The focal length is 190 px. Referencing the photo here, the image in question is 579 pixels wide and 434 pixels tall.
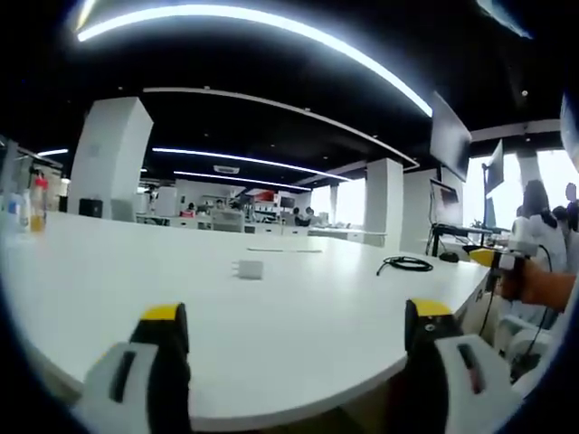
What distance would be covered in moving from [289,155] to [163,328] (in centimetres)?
525.5

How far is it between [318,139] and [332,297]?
13.800ft

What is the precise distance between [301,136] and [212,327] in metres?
4.20

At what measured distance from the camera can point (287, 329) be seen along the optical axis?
7.11 inches

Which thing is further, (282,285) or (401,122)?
(401,122)

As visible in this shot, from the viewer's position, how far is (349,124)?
328.6 cm

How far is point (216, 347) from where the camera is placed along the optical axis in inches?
5.10

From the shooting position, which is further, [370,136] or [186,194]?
[186,194]

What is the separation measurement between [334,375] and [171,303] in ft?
0.67

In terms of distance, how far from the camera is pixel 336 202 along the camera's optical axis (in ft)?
19.93

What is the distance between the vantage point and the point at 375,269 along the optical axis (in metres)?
0.47

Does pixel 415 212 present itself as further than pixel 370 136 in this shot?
Yes

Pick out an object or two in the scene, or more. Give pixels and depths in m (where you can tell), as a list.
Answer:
- black Type-C cable (405, 266)
- white desk (109, 280)
- small white charger adapter (249, 269): 0.342 m

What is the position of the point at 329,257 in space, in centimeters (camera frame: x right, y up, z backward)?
(12.5, -14.0, -63.2)

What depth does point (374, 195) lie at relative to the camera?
453.6cm

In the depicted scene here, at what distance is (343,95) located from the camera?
2488 mm

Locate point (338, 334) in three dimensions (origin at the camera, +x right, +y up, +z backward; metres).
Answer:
(0.049, -0.128, -0.174)

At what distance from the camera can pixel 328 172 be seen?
19.195 ft
